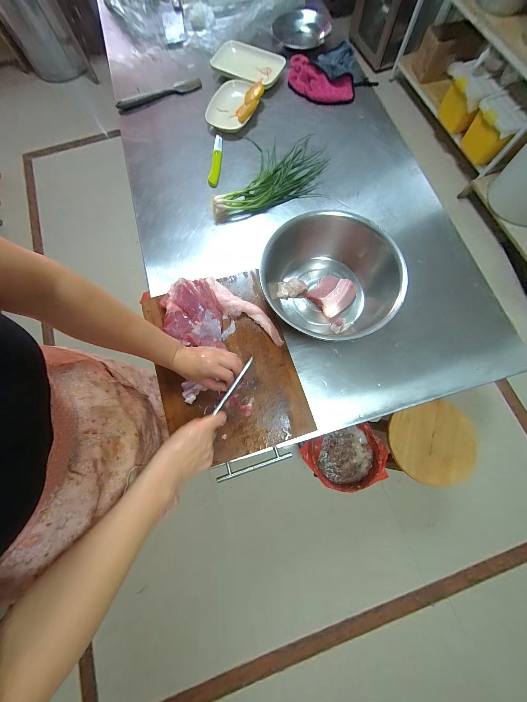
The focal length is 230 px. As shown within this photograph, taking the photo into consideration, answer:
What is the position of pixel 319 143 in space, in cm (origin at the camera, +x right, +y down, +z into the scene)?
(15.2, -56.7, 62.3)

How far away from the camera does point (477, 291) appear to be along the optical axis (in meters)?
0.523

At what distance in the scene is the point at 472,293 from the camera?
0.524 metres

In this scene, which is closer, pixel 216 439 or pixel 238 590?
pixel 216 439

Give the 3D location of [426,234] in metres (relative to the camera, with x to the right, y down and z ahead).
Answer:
(0.391, -0.281, 0.549)

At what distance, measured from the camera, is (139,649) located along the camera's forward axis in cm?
88.8

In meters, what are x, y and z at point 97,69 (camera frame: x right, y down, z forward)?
(-1.123, -1.904, 1.533)

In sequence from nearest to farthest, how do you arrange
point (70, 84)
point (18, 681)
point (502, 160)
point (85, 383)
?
point (18, 681), point (85, 383), point (502, 160), point (70, 84)

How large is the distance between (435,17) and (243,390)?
257.7 cm

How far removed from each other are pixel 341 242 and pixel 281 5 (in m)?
0.958

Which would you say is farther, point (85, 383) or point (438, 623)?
point (438, 623)

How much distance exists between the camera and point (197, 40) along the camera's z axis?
70.6cm

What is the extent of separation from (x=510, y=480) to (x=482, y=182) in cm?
160.0

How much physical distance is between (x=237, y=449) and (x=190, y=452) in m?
0.111

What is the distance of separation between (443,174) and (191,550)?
2.597 meters

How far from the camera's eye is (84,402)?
11.93 inches

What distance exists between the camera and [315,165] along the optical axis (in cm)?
59.9

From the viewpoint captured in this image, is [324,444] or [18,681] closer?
[18,681]

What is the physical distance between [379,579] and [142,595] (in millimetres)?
1012

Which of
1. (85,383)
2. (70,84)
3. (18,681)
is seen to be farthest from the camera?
(70,84)

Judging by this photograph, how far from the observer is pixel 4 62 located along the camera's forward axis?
150.7 centimetres

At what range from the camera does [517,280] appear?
1.283 metres

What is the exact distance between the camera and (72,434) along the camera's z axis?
0.281m
